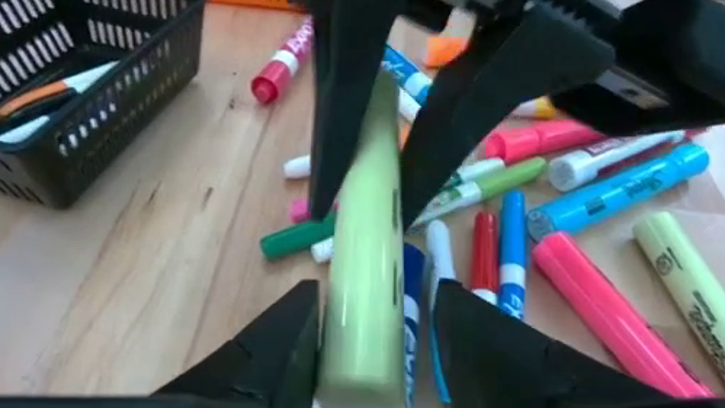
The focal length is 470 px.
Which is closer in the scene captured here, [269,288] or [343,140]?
[343,140]

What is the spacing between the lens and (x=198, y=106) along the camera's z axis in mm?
277

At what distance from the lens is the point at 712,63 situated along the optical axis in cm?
12.7

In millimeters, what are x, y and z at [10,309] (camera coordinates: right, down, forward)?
(-141, 42, 178)

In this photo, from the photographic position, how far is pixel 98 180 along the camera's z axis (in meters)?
0.229

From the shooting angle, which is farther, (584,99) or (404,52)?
(404,52)

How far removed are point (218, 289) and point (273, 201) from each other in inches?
2.17

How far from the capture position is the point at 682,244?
0.701 ft

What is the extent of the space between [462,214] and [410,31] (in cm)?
18.5

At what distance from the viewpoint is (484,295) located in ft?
0.633

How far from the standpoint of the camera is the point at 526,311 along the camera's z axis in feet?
0.657

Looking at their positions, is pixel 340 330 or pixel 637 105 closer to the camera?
pixel 340 330

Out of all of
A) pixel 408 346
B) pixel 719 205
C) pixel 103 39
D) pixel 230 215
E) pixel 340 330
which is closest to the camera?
pixel 340 330

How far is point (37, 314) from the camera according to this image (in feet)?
0.583

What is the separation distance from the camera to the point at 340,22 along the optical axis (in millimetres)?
122

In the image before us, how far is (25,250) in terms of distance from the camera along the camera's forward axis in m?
0.198

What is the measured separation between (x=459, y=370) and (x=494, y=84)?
79 millimetres

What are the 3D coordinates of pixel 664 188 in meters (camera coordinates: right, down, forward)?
(0.155, -0.008, 0.250)

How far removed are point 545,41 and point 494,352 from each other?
0.086 m

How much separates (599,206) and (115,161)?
24.3 cm

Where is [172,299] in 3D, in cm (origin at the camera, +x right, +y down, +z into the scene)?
(-7.9, 4.0, 18.8)

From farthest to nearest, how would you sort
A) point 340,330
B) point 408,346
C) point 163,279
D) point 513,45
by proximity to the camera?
point 163,279 → point 408,346 → point 513,45 → point 340,330
